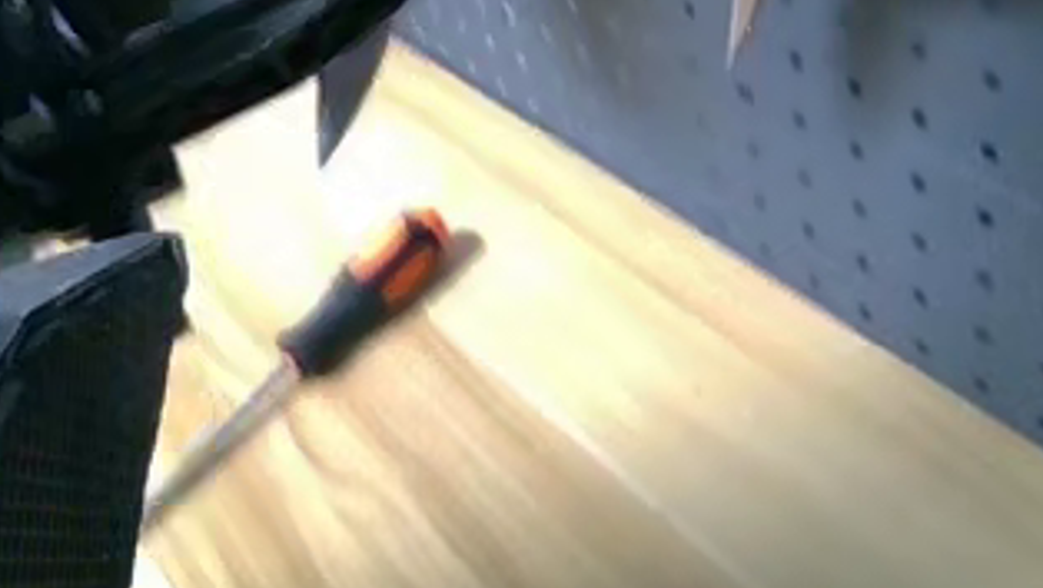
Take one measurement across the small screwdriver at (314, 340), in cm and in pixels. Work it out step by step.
True size ≈ 14.3 cm
Edge pixels: (166, 472), (442, 228)
Size in pixels = sqrt((442 - 166)^2 + (472 - 228)^2) = 368 px
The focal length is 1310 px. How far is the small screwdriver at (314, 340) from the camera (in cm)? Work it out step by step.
Distance = focal length * true size / size in pixels = 1310 * 14.3 / 368 = 50.9 cm
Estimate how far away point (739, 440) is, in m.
0.441
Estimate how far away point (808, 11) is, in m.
0.408
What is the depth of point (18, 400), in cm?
7.2
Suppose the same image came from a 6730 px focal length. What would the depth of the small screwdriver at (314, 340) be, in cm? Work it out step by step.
Distance = focal length * true size / size in pixels = 6730 * 14.3 / 368 = 261.5 cm
